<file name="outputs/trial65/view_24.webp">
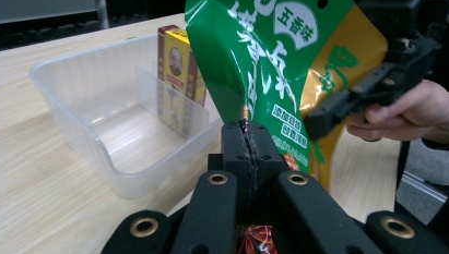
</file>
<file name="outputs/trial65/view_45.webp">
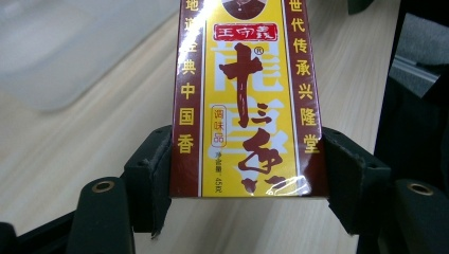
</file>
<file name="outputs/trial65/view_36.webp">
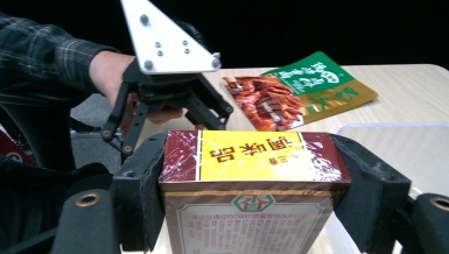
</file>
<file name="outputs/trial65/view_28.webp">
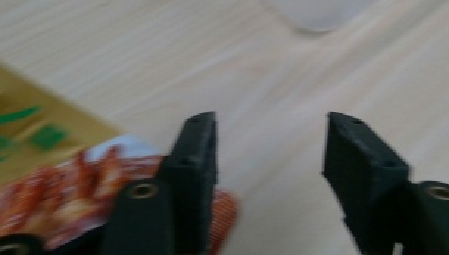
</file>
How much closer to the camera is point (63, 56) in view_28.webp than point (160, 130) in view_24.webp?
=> 11.7 centimetres
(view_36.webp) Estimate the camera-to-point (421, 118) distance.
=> 40.0 centimetres
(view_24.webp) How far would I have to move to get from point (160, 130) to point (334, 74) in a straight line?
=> 21.6 centimetres
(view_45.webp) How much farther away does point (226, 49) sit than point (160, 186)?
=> 2.2 centimetres
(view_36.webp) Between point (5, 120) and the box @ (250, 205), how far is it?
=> 131.8 centimetres
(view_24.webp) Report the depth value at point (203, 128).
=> 25.8 centimetres
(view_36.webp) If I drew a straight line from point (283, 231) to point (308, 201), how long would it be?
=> 1.8 centimetres
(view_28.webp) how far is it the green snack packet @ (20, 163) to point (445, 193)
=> 17.2 centimetres
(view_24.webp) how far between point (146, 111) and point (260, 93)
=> 23.0 centimetres
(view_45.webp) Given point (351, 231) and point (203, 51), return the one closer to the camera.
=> Point (351, 231)
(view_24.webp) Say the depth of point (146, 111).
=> 33.3 centimetres
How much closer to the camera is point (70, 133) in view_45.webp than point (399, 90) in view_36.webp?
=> 29.1 centimetres
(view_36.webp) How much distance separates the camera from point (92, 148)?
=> 119.6 centimetres
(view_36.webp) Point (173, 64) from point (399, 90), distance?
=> 44.7 centimetres
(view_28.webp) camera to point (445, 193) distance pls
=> 6.5 centimetres
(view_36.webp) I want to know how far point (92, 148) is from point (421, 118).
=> 123.6 centimetres
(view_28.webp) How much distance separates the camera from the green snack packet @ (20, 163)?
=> 15.9 centimetres
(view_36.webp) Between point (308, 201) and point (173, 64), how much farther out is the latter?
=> 10.9 centimetres
